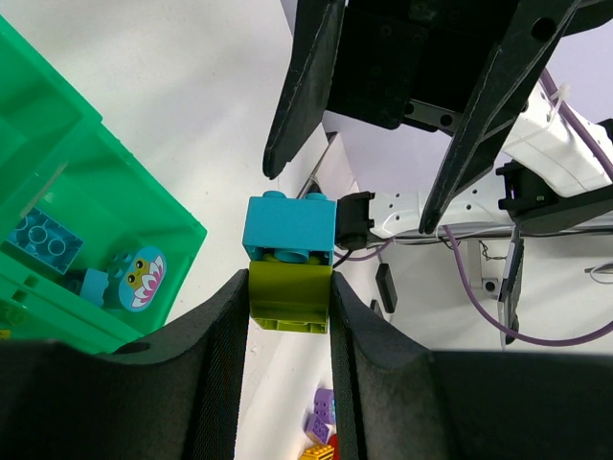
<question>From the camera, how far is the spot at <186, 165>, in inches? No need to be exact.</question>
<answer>Roughly 17 inches from the viewpoint.</answer>
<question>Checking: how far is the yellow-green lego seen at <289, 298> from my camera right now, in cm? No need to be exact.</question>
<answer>14 centimeters, roughly.</answer>
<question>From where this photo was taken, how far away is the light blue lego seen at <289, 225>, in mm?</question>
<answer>The camera is 131 millimeters from the light blue lego seen at <289, 225>.</answer>
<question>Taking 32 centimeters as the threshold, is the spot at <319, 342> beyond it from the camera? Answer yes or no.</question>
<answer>Yes.</answer>
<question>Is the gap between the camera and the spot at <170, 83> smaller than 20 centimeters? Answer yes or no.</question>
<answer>No.</answer>
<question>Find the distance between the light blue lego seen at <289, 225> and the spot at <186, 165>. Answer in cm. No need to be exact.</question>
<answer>It's about 35 centimeters.</answer>
